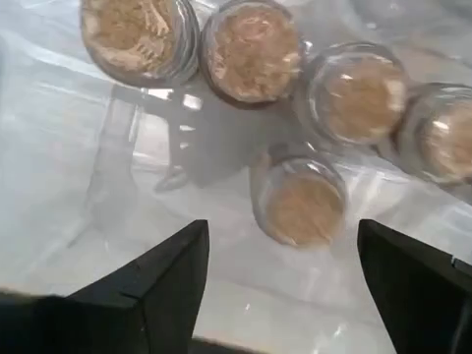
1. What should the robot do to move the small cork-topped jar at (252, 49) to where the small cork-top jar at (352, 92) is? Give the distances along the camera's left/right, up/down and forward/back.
right: 3.5 cm, then down: 1.4 cm, then forward: 0.3 cm
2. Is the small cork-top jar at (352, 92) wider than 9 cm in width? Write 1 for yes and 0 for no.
0
